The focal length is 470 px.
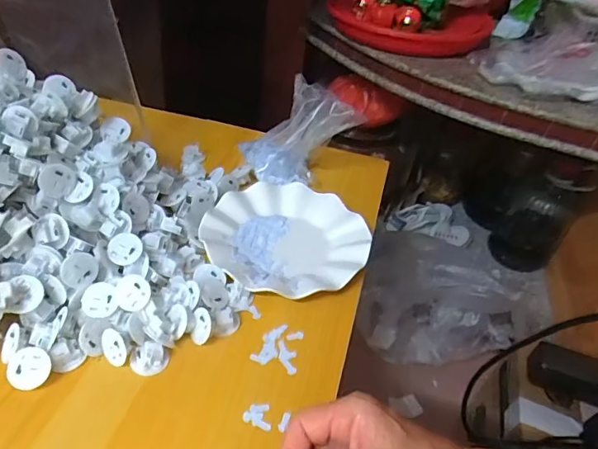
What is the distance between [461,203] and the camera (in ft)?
4.756

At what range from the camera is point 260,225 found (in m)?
0.553

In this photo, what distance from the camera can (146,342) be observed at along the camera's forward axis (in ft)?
1.319

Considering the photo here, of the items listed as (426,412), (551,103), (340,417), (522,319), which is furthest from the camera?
(522,319)

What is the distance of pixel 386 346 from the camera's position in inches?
43.37

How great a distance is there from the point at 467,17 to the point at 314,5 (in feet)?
1.205

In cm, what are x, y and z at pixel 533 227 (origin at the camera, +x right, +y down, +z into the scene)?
(59.7, 0.8, 120.8)

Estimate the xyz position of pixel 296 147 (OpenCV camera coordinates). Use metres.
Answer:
(-0.003, -0.107, 0.649)

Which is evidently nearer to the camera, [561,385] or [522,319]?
[561,385]

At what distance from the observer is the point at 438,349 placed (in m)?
1.051

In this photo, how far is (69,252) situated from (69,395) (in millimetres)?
130

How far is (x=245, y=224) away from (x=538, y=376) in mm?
537

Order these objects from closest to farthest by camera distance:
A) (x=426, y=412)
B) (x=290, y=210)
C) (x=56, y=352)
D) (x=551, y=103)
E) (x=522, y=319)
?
(x=56, y=352)
(x=290, y=210)
(x=551, y=103)
(x=426, y=412)
(x=522, y=319)

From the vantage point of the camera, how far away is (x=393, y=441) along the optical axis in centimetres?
28.1

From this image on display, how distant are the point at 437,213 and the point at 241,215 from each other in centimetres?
90.7

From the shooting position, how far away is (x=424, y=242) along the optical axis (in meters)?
1.098

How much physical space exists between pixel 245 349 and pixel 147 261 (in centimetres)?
13.3

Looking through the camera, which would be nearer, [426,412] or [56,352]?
[56,352]

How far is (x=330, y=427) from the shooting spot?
297mm

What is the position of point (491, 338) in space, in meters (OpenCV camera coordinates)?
(0.434, 0.260, 1.062)

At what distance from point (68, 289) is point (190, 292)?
10.9 cm

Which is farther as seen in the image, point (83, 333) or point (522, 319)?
point (522, 319)

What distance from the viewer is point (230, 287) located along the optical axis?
0.469m
